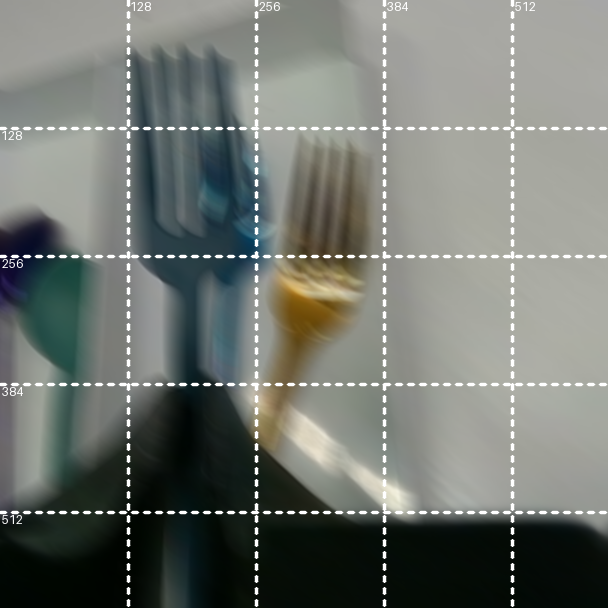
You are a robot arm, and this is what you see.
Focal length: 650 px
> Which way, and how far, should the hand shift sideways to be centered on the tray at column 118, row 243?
left by 33 mm
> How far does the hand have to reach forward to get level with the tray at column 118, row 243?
about 104 mm
